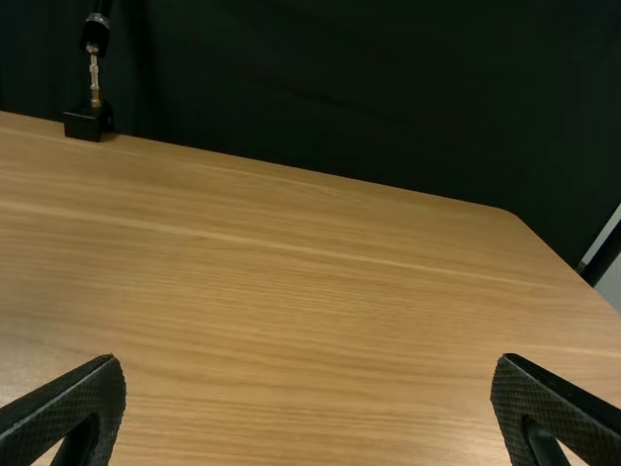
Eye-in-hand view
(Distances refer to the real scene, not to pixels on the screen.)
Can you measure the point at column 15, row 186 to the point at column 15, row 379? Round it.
The distance is about 25cm.
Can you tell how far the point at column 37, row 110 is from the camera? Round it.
It's 65cm away.
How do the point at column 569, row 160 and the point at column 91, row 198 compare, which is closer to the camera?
The point at column 91, row 198, by the look of it.
